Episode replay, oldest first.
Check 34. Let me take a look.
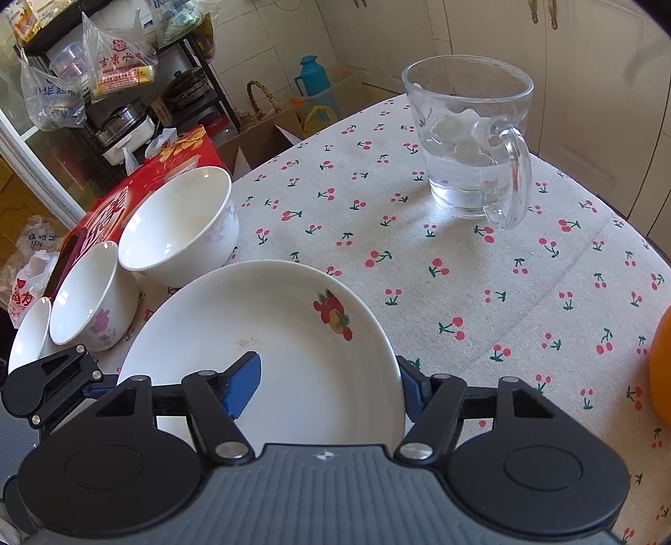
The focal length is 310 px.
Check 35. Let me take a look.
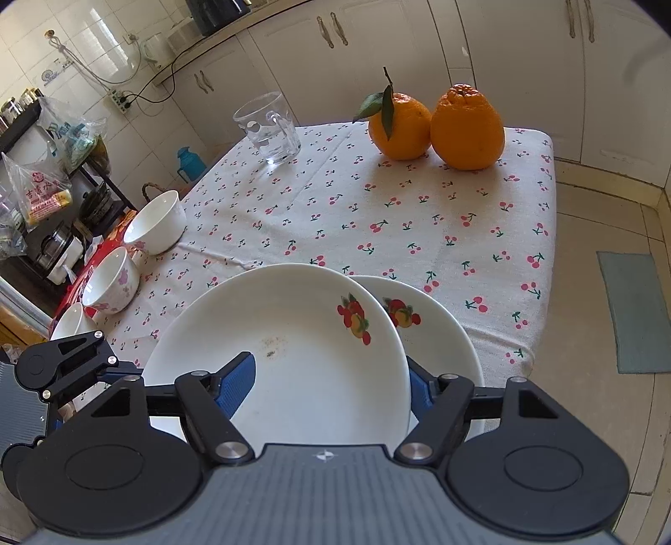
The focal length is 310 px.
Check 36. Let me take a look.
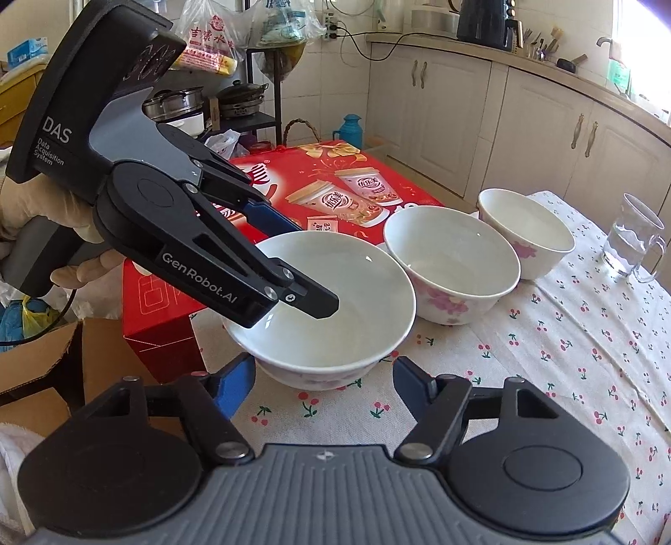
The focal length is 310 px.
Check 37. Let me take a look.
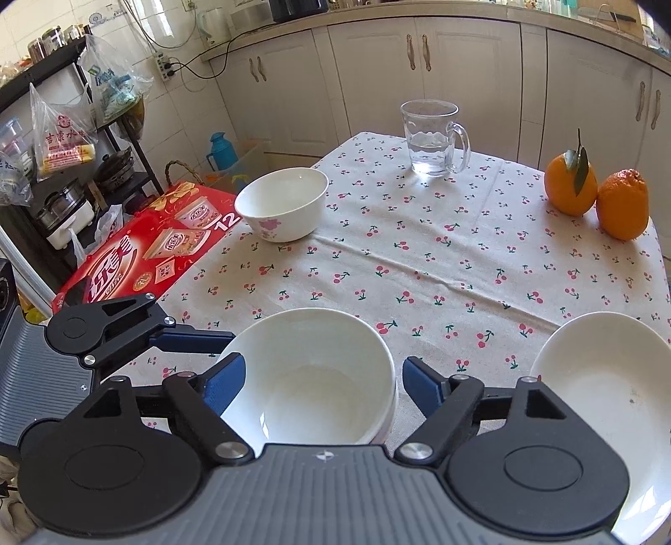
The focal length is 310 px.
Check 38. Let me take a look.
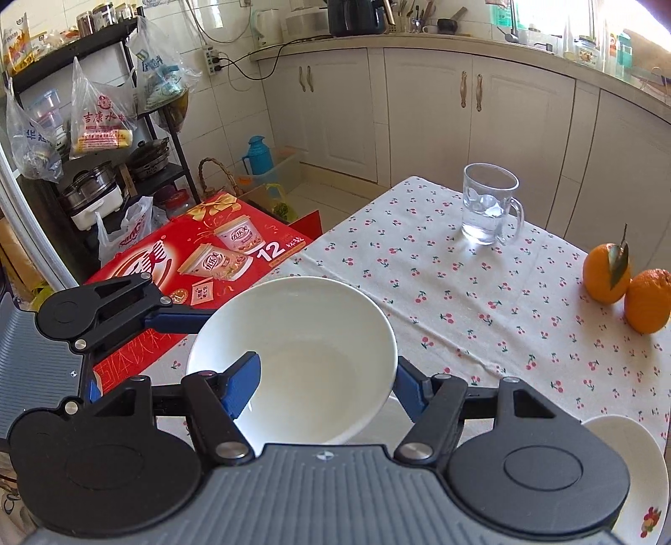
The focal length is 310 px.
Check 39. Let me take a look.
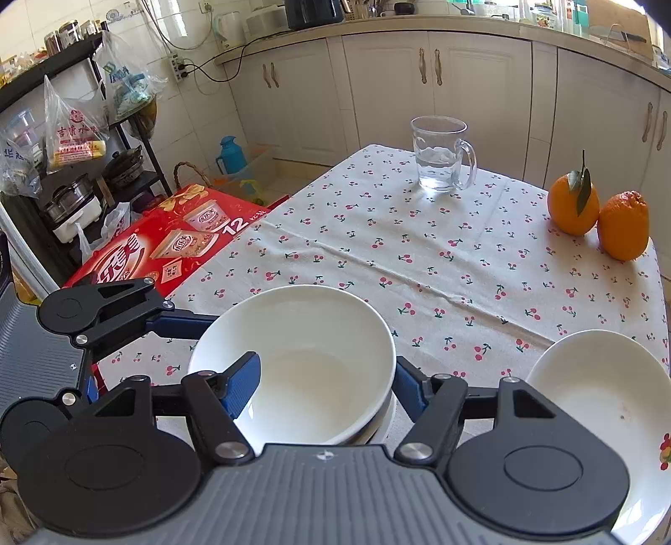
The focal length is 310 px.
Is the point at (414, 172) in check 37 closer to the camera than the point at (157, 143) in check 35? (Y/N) Y
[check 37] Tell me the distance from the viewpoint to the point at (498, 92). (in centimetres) 77.3 centimetres
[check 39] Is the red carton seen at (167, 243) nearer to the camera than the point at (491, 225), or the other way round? the point at (491, 225)
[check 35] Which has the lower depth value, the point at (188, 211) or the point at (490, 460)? the point at (490, 460)
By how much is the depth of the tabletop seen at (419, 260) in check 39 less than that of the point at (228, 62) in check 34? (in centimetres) 85.8 centimetres
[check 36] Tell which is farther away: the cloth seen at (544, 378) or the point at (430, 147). the point at (430, 147)
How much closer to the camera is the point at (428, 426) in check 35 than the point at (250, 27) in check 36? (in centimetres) 69.7 centimetres
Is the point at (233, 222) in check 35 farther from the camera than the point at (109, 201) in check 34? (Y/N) N
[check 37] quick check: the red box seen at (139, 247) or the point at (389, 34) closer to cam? the red box seen at (139, 247)
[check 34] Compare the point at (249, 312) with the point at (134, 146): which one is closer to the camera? the point at (249, 312)
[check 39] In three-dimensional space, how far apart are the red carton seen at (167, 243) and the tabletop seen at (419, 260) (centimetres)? 42.4 centimetres
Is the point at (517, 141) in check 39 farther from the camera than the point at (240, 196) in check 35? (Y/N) Y
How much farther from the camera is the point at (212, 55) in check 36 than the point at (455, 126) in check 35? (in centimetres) 51.4 centimetres
